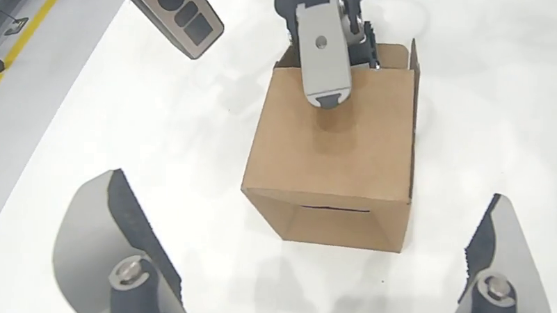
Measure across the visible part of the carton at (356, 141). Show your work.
Real span ~ 8.4 cm
Endpoints: (255, 133), (414, 147)
Span in the image = sqrt((414 - 255)**2 + (147 - 133)**2) = 160 px
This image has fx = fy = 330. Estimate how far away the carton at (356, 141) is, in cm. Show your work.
Distance = focal length * real span / span in the image = 330 * 8.4 / 160 = 17.3 cm
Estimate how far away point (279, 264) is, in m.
0.224
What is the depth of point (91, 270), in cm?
7.6
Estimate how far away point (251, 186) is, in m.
0.167
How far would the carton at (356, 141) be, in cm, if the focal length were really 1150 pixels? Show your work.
Distance = focal length * real span / span in the image = 1150 * 8.4 / 160 = 60.4 cm
